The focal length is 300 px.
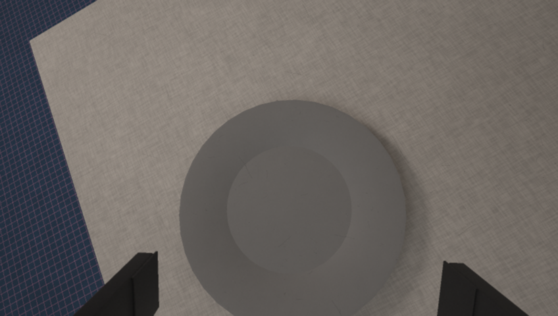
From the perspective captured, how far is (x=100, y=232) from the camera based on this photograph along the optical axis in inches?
13.27

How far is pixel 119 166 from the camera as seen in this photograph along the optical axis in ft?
1.152

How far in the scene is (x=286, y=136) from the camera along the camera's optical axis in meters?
0.317

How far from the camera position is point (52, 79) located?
39.7 centimetres

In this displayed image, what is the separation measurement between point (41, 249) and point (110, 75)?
1.067 m

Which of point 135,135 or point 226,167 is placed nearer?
point 226,167

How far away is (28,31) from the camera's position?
134.9cm

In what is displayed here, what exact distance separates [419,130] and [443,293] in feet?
0.719

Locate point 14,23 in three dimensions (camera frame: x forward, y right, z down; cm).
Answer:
(137.7, -121.9, -62.0)

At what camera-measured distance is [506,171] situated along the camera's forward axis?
0.281m

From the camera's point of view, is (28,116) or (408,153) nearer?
(408,153)

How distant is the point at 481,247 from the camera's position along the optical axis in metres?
0.270

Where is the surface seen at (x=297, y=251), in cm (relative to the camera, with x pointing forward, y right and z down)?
(29.3, 1.8, 9.1)

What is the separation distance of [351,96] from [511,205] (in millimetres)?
181

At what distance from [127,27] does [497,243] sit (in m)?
0.484

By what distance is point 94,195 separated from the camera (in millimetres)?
348
